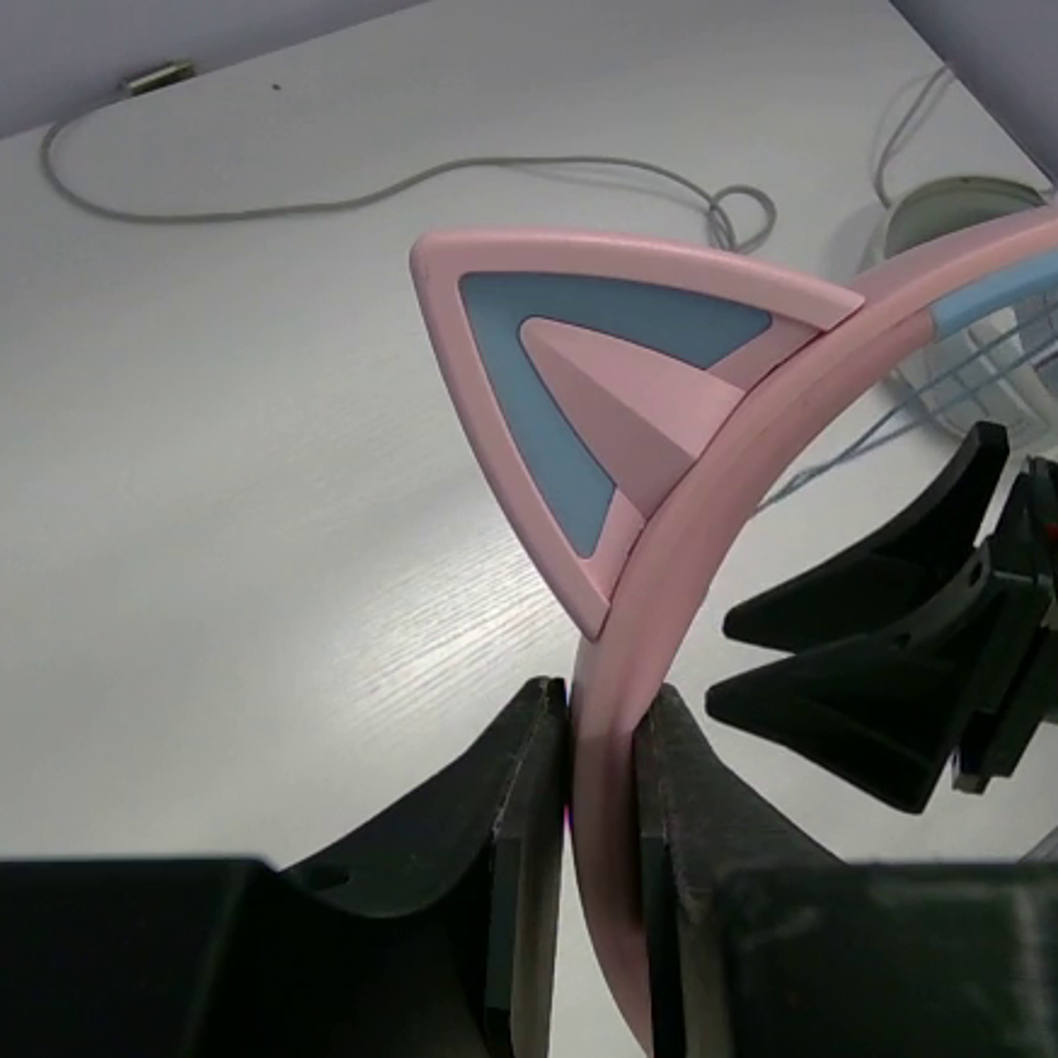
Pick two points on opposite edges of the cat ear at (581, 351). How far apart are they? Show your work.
Actual size ≈ 3.8 cm
Opposite edges: (436, 235), (703, 449)
Size in pixels = √((703 − 436)² + (449 − 235)²) = 342 px
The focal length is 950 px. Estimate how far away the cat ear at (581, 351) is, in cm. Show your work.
Distance from the camera = focal length × actual size ÷ size in pixels = 950 × 3.8 ÷ 342 = 10.6 cm
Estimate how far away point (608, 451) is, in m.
0.111
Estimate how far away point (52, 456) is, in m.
0.508
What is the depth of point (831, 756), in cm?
32.1
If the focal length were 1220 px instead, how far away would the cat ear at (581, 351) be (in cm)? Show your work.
Distance from the camera = focal length × actual size ÷ size in pixels = 1220 × 3.8 ÷ 342 = 13.6 cm
